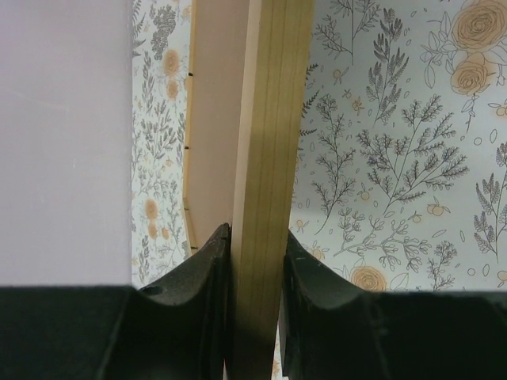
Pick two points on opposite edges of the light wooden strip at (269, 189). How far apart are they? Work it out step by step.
Physical span ~ 1.7 cm
Opposite edges: (235, 187), (290, 191)
Span in pixels = sqrt((290 - 235)**2 + (191 - 187)**2) = 55 px
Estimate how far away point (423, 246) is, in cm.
30.0
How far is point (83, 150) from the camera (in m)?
0.534
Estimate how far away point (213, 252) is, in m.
0.104
